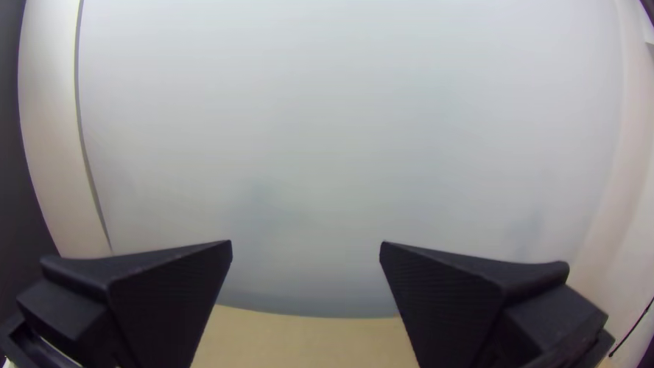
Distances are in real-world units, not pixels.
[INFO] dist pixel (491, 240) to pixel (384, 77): 20.4 in
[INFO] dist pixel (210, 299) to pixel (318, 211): 18.0 in
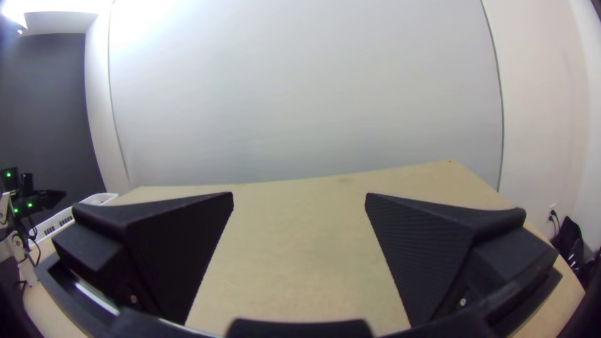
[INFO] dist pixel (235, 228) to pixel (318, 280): 8.4 in
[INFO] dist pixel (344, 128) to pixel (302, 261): 18.2 in
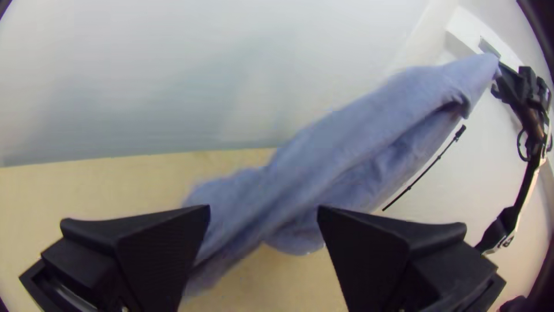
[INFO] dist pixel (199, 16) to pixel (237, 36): 4.4 in
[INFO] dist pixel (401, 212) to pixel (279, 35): 73.2 in
